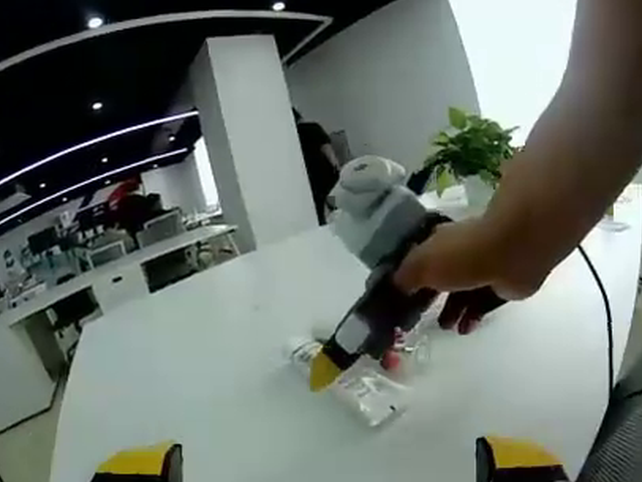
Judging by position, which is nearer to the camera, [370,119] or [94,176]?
[370,119]

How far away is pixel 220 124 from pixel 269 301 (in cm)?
254.2

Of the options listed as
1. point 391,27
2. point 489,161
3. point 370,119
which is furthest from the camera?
point 370,119

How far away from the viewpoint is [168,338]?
60.6cm

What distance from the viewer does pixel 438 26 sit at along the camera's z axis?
2294mm

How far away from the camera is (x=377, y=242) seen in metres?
0.246

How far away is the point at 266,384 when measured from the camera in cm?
38.5

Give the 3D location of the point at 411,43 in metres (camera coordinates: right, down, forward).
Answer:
(0.788, -1.809, 2.548)

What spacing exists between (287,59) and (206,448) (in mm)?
4264

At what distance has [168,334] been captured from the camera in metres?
0.627

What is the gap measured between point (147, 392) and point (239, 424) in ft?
0.657

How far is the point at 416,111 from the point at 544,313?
275.4cm

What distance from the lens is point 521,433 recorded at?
0.211 m

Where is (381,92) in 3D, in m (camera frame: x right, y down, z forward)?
(0.571, -1.451, 2.968)

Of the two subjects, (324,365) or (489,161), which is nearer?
(324,365)

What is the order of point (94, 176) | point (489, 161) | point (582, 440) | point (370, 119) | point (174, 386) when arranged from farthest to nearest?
1. point (94, 176)
2. point (370, 119)
3. point (489, 161)
4. point (174, 386)
5. point (582, 440)

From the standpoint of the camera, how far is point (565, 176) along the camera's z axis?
5.68 inches

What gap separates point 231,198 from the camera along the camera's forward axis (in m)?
3.028

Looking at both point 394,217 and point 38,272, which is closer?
point 394,217

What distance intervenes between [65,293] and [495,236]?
2736 mm

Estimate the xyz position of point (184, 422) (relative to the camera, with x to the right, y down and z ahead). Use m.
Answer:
(-0.167, 0.212, 0.332)

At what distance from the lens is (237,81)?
8.945 ft

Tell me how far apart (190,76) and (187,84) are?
1054 mm
